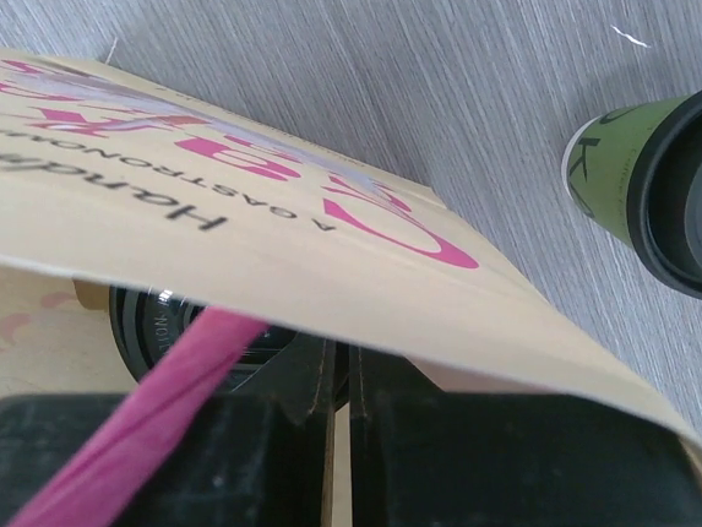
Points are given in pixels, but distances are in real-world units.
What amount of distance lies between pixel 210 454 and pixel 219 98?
10.81 inches

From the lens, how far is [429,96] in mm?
274

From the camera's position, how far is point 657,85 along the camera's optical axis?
0.270m

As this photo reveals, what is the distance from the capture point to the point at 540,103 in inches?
10.79

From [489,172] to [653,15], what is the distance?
0.120 m

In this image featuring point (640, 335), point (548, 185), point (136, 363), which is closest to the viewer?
point (136, 363)

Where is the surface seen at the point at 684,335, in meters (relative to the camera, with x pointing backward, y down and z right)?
(-0.318, 0.048, 0.223)

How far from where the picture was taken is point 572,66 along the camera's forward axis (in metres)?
0.268

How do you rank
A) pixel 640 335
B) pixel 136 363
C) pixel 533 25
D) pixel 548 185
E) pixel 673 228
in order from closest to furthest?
pixel 136 363
pixel 673 228
pixel 533 25
pixel 548 185
pixel 640 335

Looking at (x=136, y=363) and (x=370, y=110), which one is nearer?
(x=136, y=363)

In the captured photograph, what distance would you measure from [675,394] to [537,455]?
0.377 metres

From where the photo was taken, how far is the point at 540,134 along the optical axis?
279 millimetres

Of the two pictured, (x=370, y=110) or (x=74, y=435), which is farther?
(x=370, y=110)

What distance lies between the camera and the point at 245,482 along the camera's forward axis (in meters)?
0.035

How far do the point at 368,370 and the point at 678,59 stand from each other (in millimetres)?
286

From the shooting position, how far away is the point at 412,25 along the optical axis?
10.33 inches

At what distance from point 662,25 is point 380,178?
182 mm

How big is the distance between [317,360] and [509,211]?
23.1 cm

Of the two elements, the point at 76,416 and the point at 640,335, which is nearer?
the point at 76,416

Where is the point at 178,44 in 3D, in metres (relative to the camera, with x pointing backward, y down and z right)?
(-0.267, -0.123, -0.097)

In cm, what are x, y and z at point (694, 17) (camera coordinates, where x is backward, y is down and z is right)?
(-25.9, -13.5, 18.9)

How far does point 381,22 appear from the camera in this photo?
0.262 meters

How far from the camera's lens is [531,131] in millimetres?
279
